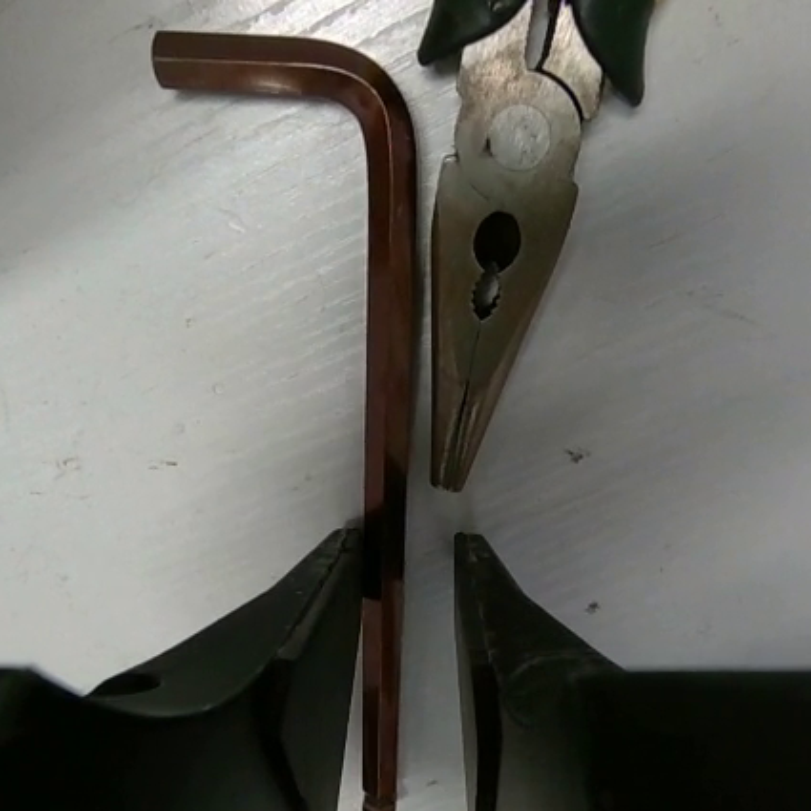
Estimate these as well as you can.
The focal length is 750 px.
fingers to the pliers how far
[centimetres] Number only. -> 8.8
